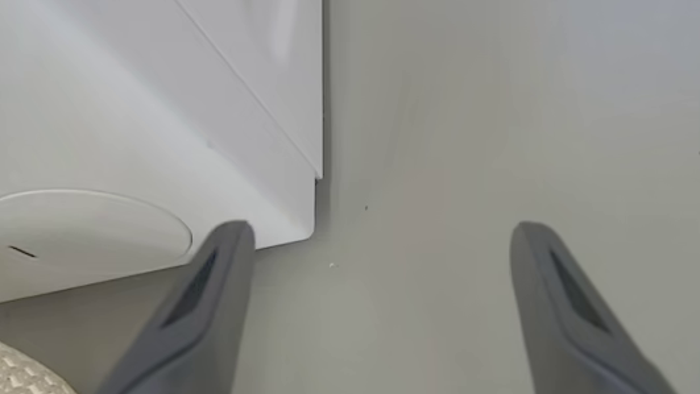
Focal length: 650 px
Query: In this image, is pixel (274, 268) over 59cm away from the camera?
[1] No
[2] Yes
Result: [1]
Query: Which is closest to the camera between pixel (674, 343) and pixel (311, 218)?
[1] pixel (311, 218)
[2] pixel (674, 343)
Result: [2]
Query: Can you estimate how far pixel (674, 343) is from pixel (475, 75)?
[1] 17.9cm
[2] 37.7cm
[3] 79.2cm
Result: [1]
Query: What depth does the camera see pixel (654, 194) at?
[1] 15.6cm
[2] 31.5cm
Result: [2]
